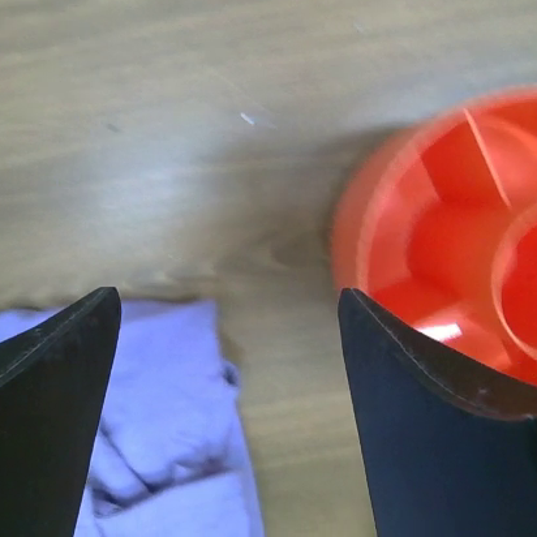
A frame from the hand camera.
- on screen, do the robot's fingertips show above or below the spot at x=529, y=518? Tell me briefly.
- In the picture, the robot's fingertips are above the spot at x=529, y=518.
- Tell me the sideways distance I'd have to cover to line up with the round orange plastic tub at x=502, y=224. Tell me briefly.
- Just about 10.3 centimeters right.
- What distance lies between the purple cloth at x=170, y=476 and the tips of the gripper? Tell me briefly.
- The fingertips are 18.2 centimeters from the purple cloth.
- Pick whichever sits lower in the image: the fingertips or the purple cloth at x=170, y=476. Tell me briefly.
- In the image, the purple cloth at x=170, y=476 appears lower than the fingertips.
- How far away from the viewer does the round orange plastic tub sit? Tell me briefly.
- That's 19.3 centimeters.
